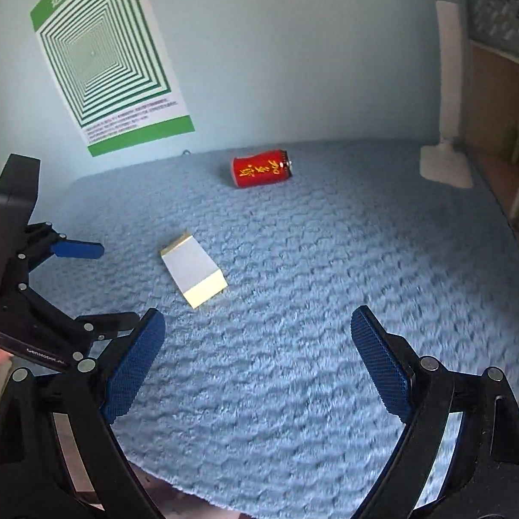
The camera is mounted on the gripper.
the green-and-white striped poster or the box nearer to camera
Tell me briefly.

Should be the box.

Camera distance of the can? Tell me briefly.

Close to 18.5 inches.

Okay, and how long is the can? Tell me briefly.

Somewhere around 4.4 inches.

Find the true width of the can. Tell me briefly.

Around 2.3 inches, I'd say.

